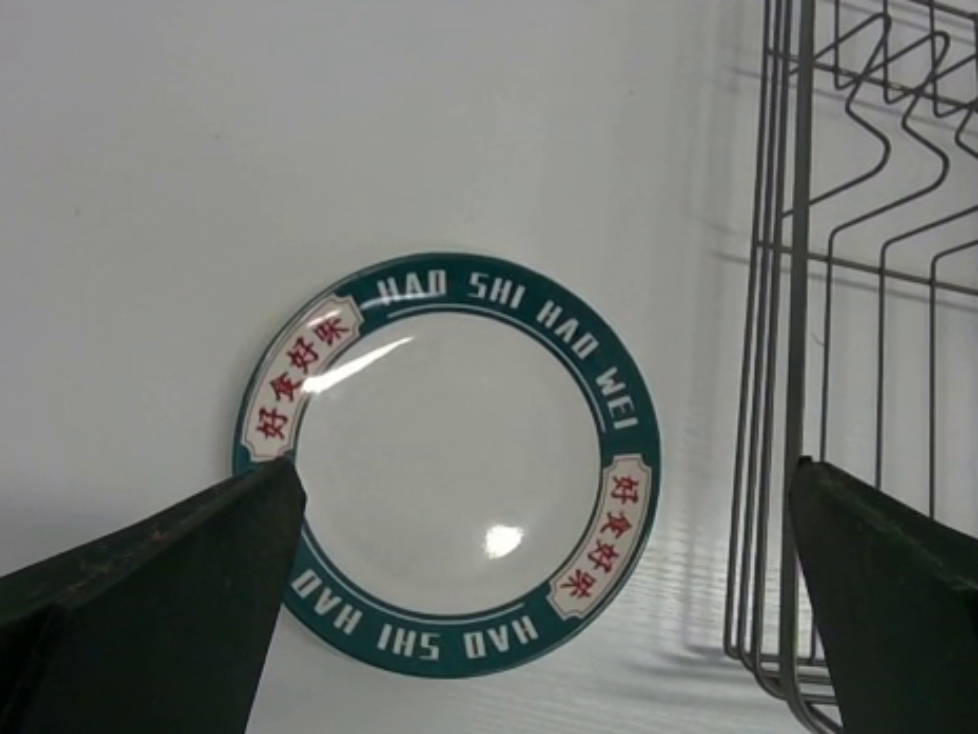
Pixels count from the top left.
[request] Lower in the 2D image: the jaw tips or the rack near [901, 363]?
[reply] the jaw tips
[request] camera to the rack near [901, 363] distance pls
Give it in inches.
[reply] 17.0 in
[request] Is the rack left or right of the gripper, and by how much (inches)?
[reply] right by 7.0 in
